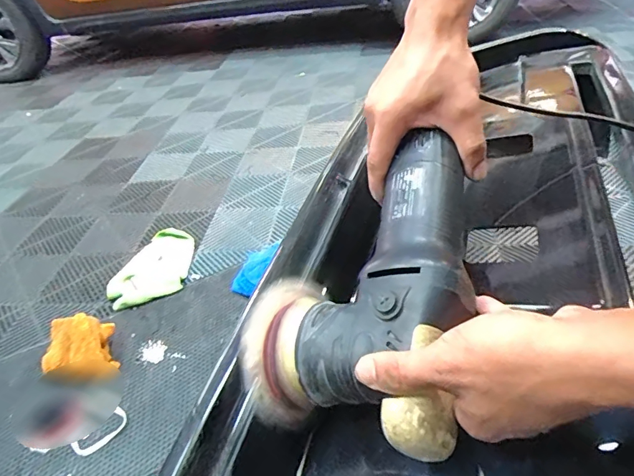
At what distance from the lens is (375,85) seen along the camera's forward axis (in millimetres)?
390

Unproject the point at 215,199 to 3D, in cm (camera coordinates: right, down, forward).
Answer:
(-31.2, -11.7, 140.6)

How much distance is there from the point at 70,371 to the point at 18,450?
15.5 cm

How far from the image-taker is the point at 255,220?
4.250 feet

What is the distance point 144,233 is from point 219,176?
32.4cm

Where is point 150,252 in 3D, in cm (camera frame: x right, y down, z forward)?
(-43.8, 3.7, 120.8)

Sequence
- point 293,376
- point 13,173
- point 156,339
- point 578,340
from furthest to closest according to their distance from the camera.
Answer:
point 13,173, point 156,339, point 293,376, point 578,340

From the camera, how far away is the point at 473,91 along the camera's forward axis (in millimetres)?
354

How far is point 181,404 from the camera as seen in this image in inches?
34.59

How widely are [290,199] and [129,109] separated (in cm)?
104.6

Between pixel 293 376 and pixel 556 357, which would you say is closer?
pixel 556 357

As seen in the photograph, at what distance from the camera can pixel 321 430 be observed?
364 mm

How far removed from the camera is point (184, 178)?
1524 mm

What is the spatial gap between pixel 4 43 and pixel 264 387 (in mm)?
2638

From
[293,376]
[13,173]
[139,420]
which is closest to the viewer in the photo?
[293,376]

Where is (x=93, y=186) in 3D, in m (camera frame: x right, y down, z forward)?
(-0.741, -0.170, 1.524)

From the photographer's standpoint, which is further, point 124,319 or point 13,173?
point 13,173

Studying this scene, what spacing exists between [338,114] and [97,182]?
90.9 centimetres

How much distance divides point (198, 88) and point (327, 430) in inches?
78.06

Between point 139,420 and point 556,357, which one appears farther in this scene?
point 139,420

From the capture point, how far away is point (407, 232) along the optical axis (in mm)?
335

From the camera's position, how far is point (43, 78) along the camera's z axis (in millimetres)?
2383

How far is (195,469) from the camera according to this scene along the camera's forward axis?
0.994ft
